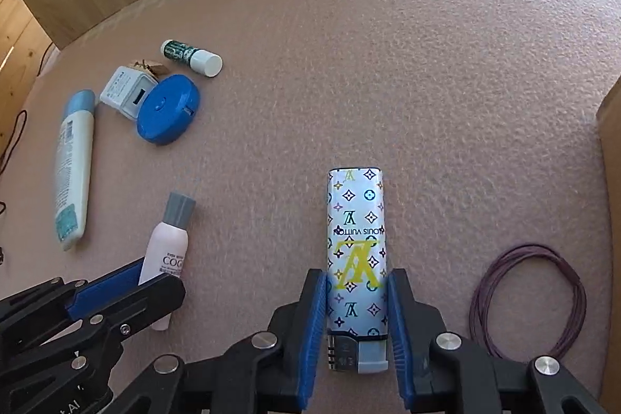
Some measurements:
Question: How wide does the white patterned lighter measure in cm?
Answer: 2.2 cm.

